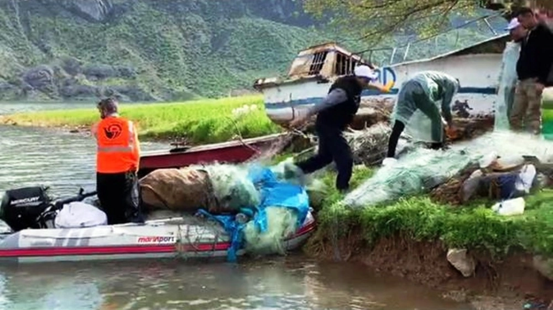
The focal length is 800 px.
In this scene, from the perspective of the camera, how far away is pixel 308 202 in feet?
33.1

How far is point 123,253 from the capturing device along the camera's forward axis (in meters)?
9.59

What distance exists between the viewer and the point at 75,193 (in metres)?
15.0

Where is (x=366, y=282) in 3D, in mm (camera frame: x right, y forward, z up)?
(952, 8445, -1342)

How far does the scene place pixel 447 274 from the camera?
8094mm

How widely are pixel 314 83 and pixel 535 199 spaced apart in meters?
10.8

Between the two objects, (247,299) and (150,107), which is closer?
(247,299)

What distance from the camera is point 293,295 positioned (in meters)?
8.11

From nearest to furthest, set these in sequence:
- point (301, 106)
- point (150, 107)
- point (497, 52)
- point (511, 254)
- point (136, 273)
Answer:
point (511, 254)
point (136, 273)
point (497, 52)
point (301, 106)
point (150, 107)

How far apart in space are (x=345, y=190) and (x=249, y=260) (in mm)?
1563

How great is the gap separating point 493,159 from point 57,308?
16.7 feet

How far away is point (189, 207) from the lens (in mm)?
9953

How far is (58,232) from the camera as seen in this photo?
965 cm

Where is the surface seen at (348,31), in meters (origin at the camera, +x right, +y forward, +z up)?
(1.46, 16.36, 2.51)

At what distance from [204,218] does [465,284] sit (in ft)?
11.1

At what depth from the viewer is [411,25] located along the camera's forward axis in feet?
51.6

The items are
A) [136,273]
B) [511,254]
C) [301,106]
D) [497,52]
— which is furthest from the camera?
[301,106]

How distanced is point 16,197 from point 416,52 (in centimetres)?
1462

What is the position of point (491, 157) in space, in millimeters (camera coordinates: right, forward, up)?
(2501, 9312, -29)

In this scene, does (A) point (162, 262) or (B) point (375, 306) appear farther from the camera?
(A) point (162, 262)

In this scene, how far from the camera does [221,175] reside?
1000 cm

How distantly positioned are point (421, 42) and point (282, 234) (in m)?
10.0
